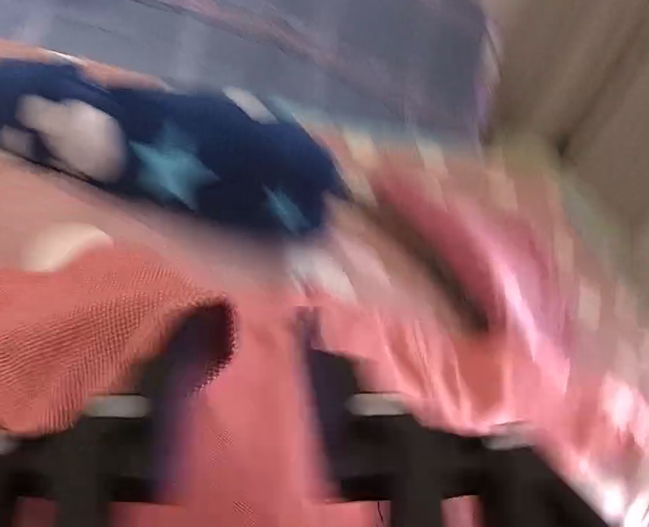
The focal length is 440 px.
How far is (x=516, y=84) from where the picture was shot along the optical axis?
4.777ft

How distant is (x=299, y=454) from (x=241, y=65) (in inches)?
30.83

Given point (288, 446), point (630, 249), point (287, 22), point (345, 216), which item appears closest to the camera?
point (288, 446)

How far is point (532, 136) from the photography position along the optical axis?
1.408 metres

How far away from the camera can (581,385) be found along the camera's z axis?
460 mm

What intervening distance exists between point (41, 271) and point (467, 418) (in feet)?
1.123

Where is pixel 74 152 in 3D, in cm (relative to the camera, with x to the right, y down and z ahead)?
(-19.9, -8.7, 30.7)

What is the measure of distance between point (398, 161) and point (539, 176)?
0.486 metres

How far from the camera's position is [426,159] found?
95.6cm

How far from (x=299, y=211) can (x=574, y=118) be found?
1.359 m

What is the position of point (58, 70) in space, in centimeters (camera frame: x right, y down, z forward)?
(-22.3, -16.2, 30.1)

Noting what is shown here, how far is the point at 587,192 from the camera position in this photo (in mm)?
1235

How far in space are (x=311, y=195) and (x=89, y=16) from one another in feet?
2.120

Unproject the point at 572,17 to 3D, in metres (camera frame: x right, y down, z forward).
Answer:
(0.930, -0.819, 1.225)

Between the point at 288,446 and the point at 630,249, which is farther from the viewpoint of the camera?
the point at 630,249

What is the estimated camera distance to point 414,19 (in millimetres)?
1051

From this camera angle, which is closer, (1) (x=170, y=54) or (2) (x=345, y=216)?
(2) (x=345, y=216)

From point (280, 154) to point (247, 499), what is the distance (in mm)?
242

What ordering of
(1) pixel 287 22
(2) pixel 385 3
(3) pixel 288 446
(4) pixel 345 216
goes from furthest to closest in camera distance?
(2) pixel 385 3
(1) pixel 287 22
(4) pixel 345 216
(3) pixel 288 446

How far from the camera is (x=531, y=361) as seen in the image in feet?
1.346

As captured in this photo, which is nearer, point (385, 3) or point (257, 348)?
point (257, 348)

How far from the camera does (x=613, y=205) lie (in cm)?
115.8

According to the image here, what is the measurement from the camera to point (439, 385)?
0.366 m
